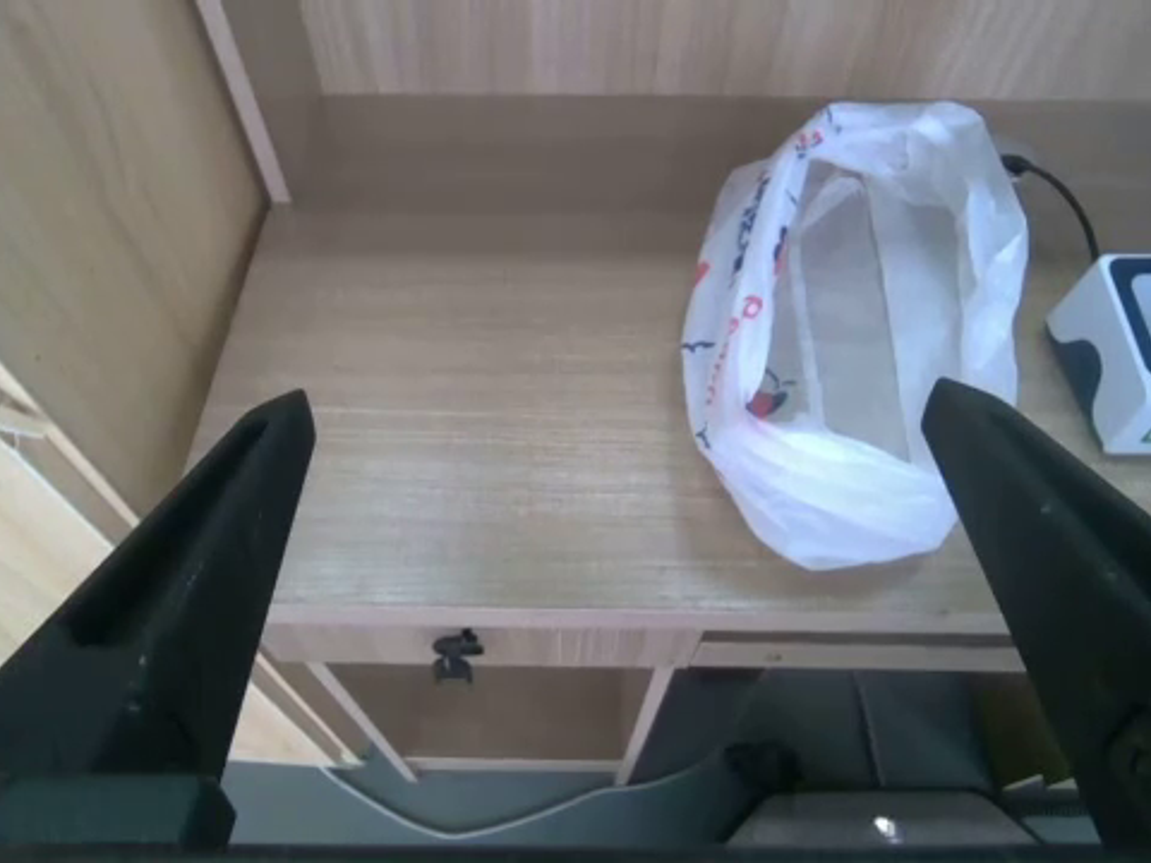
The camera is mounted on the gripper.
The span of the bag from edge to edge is 20 centimetres.
